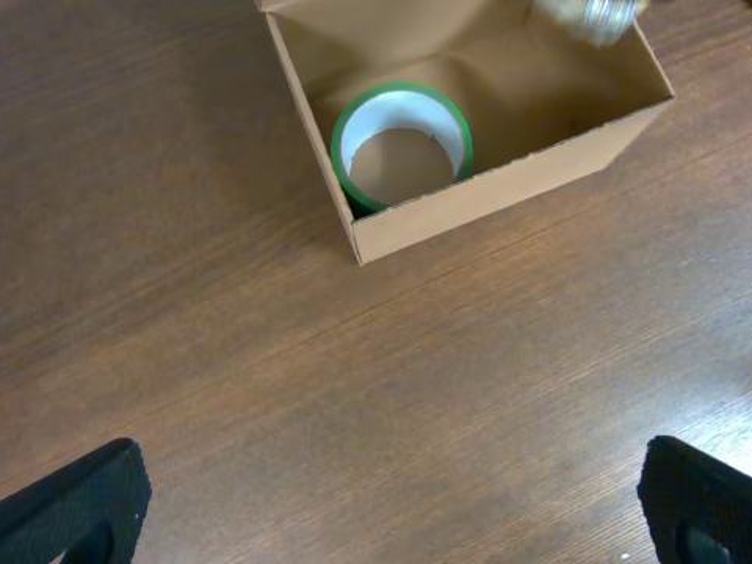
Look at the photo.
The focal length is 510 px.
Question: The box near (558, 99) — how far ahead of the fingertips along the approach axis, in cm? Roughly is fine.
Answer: ~33 centimeters

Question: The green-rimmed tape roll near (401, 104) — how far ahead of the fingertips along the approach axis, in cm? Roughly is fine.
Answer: ~29 centimeters

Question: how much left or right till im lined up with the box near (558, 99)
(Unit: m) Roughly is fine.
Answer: right by 0.12 meters

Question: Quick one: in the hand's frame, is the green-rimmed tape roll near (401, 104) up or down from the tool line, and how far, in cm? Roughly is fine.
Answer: up by 3 centimeters

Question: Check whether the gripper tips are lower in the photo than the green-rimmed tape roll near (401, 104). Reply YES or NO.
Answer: YES

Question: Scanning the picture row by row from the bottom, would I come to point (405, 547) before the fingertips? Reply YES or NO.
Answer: YES

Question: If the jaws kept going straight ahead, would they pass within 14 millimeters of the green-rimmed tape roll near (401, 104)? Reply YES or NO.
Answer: NO

